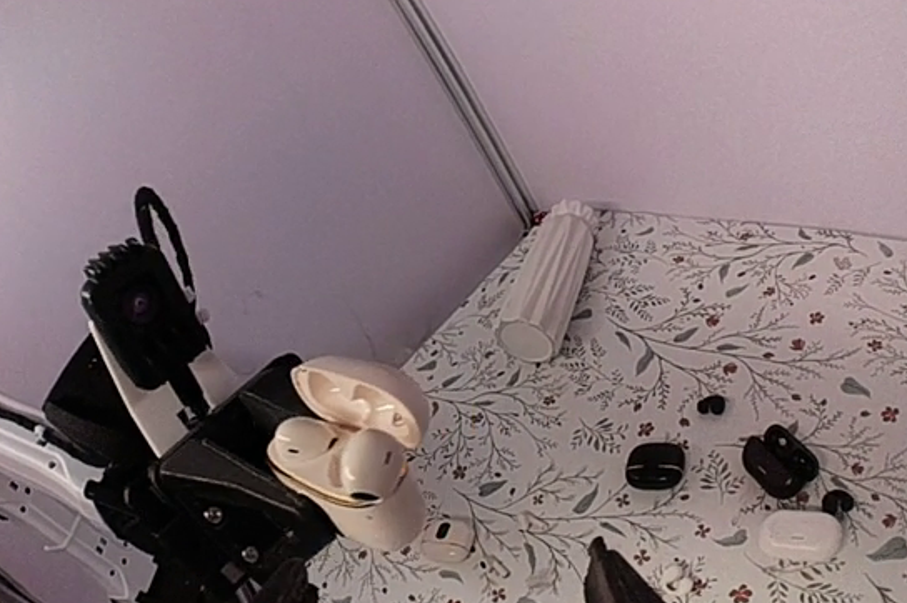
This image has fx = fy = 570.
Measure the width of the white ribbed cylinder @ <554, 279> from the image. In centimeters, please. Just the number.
7.8
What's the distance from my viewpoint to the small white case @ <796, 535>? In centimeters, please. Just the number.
33.6
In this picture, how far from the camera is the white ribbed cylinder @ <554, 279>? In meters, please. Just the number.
0.674
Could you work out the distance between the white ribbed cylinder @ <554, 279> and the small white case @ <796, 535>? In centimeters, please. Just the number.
41.0
